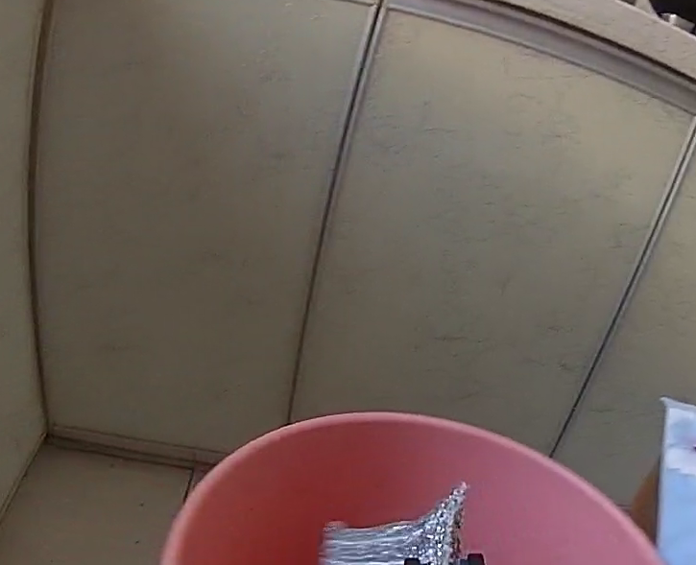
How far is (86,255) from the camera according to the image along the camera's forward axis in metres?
0.707

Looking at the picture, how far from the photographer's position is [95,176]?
2.185ft

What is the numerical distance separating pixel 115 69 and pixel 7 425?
46.4cm

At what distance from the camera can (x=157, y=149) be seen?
0.655m

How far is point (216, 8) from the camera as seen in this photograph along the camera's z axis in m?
0.590

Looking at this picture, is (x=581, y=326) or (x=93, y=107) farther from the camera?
(x=581, y=326)

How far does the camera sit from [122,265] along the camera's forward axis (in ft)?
2.339

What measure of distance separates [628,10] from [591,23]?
47 mm

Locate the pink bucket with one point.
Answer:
[546, 506]

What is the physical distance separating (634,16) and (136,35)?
53.6cm

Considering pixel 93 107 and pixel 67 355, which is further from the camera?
pixel 67 355

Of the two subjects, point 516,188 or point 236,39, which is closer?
point 236,39

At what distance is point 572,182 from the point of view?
65.9 centimetres

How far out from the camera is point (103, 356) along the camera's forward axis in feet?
2.517

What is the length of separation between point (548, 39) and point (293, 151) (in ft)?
1.000

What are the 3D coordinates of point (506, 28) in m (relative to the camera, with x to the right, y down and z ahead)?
(0.157, -0.286, 0.591)

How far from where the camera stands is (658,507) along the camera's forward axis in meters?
0.303

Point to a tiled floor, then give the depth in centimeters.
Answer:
(47, 545), 67.2 centimeters

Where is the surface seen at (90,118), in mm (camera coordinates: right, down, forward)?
(-303, -206, 636)
